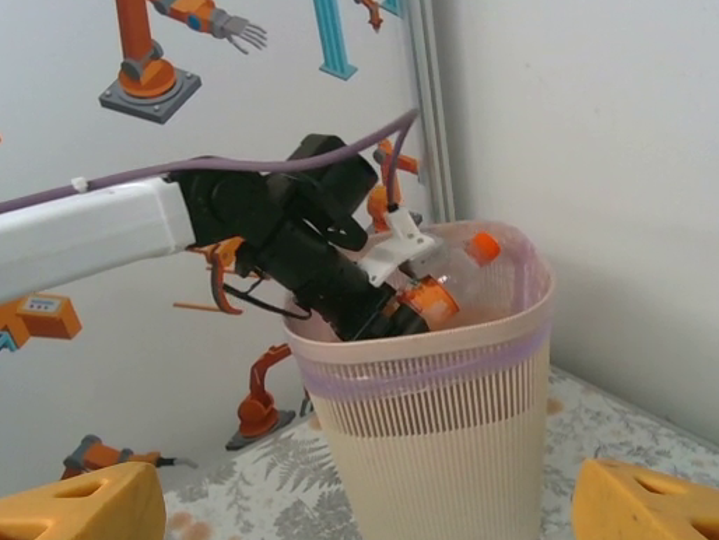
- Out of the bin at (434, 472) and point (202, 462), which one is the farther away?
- point (202, 462)
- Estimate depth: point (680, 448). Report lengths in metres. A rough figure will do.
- 0.66 m
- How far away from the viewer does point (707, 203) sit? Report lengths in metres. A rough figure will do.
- 0.61 m
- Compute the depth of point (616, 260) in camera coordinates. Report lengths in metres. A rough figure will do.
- 0.75 m
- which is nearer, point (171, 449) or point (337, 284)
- point (337, 284)
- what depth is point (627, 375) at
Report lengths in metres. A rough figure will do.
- 0.79 m
